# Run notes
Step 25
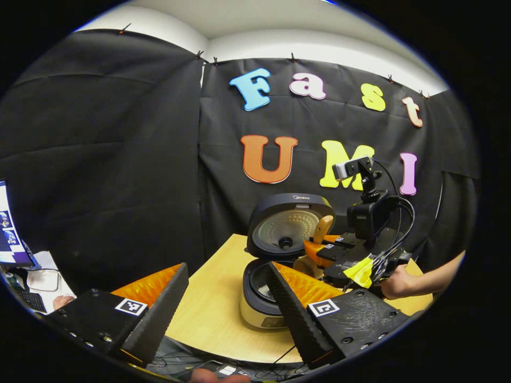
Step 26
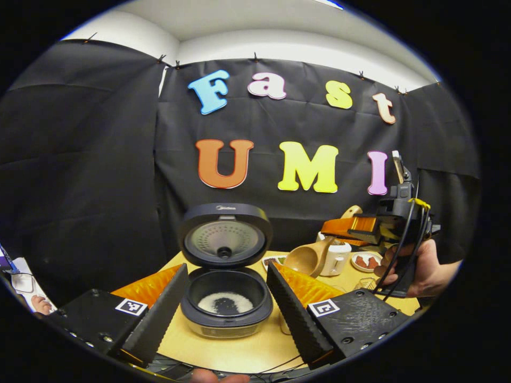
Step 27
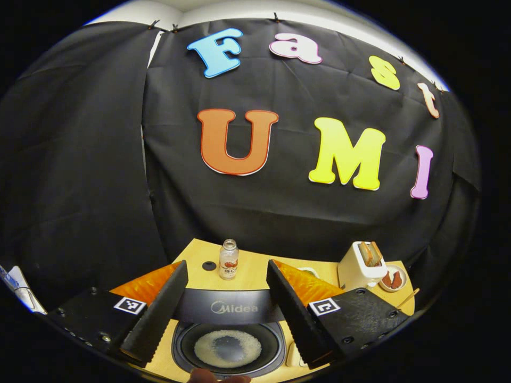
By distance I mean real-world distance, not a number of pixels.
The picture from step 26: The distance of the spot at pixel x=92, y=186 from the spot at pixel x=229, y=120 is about 81.4 cm.
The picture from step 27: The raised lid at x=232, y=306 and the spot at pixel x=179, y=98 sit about 77.9 cm from each other.
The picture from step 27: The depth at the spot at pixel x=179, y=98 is 56.5 cm.
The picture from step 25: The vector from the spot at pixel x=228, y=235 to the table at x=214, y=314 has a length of 69.1 cm.
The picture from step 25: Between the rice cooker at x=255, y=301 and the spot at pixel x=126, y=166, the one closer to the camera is the rice cooker at x=255, y=301.
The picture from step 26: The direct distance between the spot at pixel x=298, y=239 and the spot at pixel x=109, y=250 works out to 103.1 cm.
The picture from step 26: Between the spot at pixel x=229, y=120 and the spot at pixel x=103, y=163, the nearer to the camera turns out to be the spot at pixel x=103, y=163.
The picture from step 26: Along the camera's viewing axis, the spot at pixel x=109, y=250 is 58.3 cm out.
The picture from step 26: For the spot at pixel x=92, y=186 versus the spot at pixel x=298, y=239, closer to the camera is the spot at pixel x=92, y=186.
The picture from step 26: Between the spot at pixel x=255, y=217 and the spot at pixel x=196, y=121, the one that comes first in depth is the spot at pixel x=255, y=217.
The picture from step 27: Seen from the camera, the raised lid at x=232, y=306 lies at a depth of 10.2 cm.
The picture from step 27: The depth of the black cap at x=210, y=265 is 53.6 cm.
